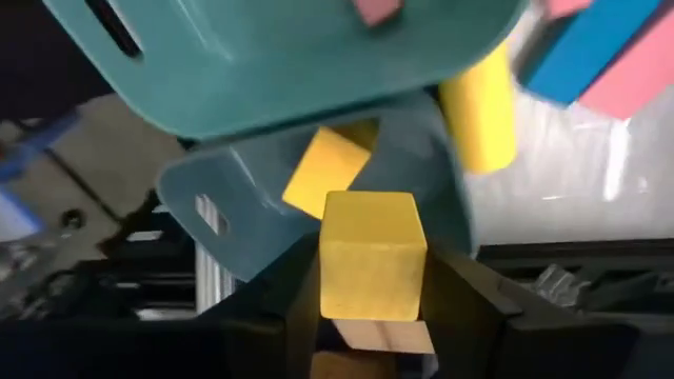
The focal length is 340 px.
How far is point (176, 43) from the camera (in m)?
0.158
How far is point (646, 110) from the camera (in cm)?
15.9
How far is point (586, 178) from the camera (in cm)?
18.9
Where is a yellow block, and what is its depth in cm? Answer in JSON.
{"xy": [373, 240], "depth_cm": 9.2}
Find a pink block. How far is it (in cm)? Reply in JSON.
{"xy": [637, 78], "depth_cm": 14.0}
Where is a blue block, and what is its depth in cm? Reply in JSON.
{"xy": [558, 77], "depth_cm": 14.8}
